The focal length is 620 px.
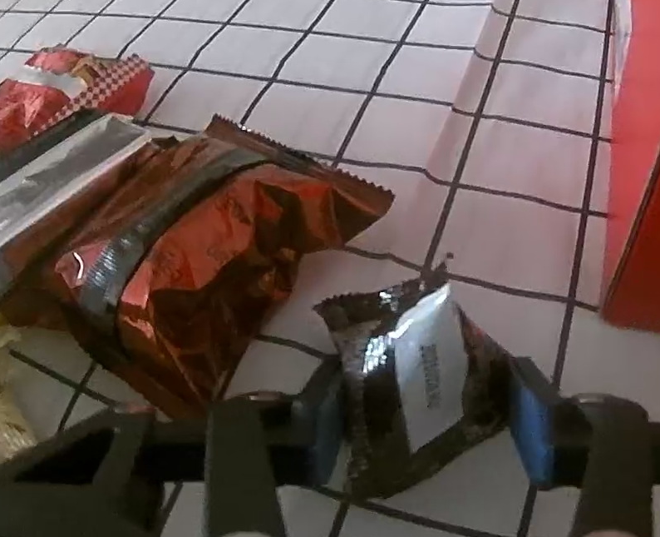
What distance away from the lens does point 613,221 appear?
172 millimetres

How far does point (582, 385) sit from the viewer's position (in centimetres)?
16.3

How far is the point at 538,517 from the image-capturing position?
0.14m

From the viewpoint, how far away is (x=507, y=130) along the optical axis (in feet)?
0.73

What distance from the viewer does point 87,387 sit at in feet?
0.62

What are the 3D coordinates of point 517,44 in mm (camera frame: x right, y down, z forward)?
(81, -99, 253)

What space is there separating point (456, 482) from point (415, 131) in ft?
0.43

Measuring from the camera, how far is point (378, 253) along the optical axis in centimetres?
20.0

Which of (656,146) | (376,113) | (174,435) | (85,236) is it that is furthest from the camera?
(376,113)

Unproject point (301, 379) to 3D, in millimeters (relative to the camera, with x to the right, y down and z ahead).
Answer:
(-9, 32, 179)

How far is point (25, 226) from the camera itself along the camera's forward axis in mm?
175

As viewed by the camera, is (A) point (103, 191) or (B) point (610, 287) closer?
(B) point (610, 287)

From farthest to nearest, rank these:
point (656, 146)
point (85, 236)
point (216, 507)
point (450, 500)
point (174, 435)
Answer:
point (85, 236), point (450, 500), point (656, 146), point (174, 435), point (216, 507)

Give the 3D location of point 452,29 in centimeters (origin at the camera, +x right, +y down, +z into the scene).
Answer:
(5.3, -10.8, 26.2)

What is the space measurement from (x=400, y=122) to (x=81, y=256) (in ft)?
0.42

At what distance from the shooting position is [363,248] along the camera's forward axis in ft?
0.66

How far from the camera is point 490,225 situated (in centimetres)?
20.0

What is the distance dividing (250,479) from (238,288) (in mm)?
102

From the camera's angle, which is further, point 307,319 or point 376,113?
point 376,113

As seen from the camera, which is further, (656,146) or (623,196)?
(623,196)

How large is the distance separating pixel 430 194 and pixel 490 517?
111 millimetres

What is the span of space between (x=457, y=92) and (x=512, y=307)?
10.0cm

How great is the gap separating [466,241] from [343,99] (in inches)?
3.37
